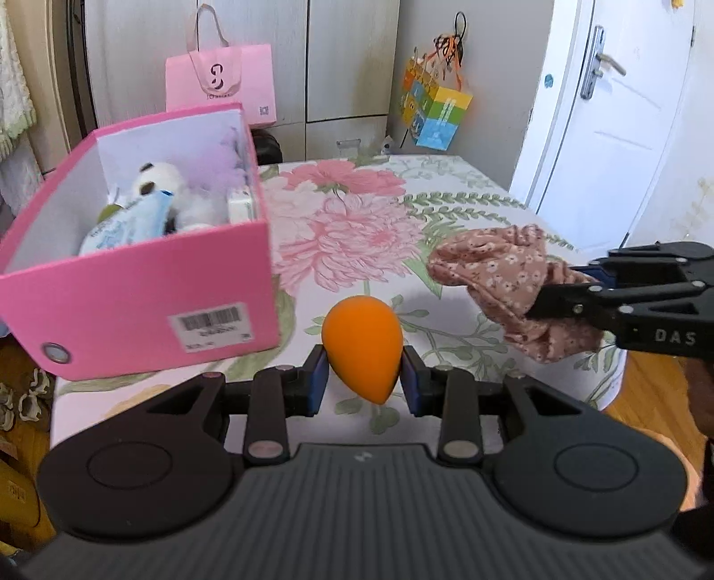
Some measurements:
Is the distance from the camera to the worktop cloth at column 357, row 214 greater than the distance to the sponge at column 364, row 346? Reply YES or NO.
YES

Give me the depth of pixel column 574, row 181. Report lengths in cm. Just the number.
83.5

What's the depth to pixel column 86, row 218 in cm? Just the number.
27.5

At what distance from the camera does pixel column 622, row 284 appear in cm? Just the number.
16.3

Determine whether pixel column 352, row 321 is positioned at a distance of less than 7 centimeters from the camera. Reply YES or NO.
NO

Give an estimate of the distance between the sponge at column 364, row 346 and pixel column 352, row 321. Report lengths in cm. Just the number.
1.3

